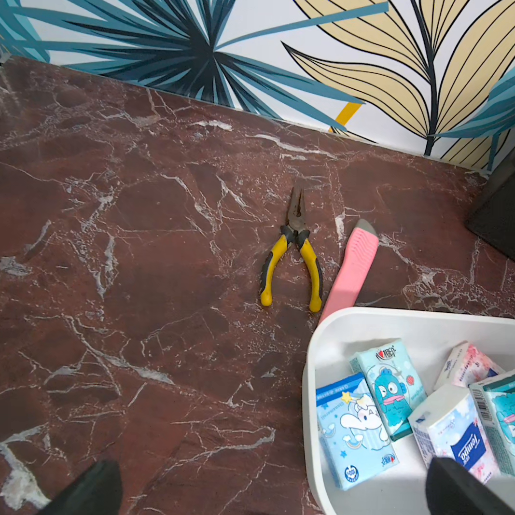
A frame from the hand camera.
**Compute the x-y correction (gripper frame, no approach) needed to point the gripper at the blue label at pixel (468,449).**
right: 0.157 meters, down: 0.139 meters

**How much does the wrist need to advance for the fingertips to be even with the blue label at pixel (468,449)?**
0.116 meters

